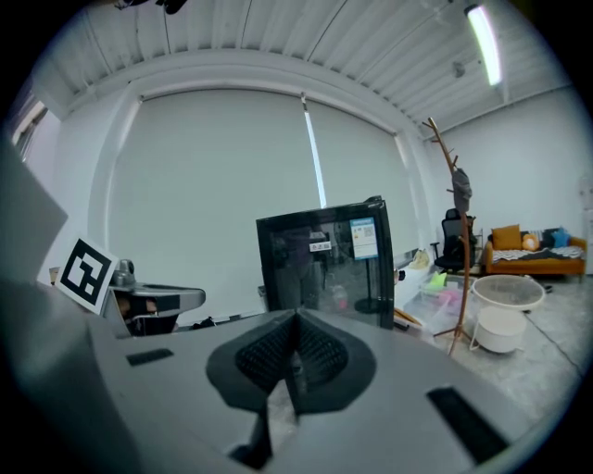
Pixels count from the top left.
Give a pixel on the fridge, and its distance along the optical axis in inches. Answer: (324, 255), 15 inches
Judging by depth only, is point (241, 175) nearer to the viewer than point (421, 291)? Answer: Yes
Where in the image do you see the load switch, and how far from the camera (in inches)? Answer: Can't see any load switch
